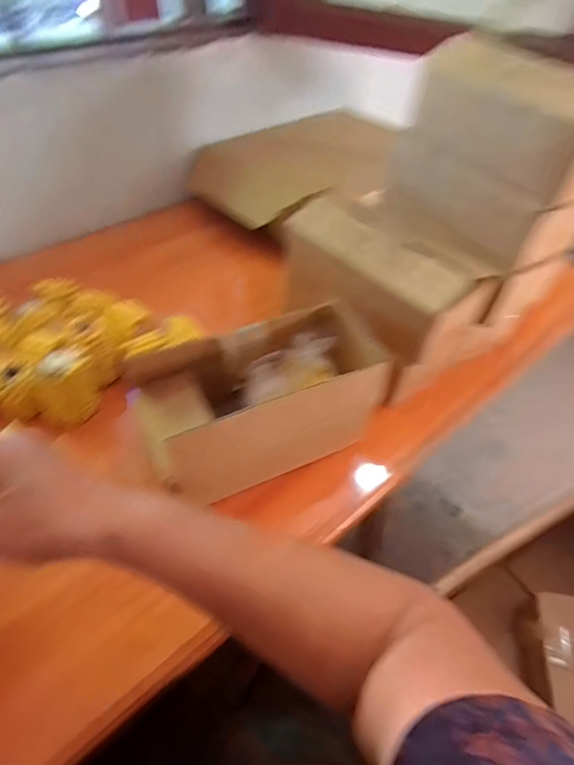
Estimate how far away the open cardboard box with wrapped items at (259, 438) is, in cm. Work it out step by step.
Endpoints: (141, 435), (391, 363)
Physical size ≈ 25.4 cm
Size in the image = √((391 - 141)² + (435 - 363)²) = 260 px
Focal length ≈ 440 px
Depth = focal length · physical size / size in the image = 440 · 25.4 / 260 = 43.0 cm
